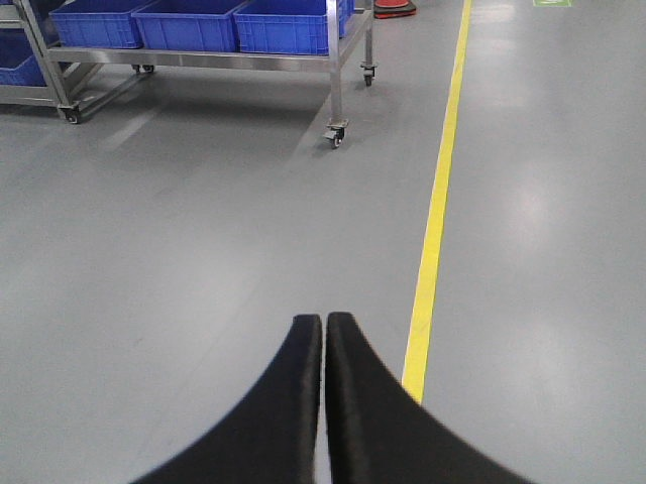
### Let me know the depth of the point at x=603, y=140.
~217 cm

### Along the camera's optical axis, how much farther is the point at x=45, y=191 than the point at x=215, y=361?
~74 cm

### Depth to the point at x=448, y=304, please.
~146 cm

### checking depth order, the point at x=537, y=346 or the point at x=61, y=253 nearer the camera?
the point at x=537, y=346

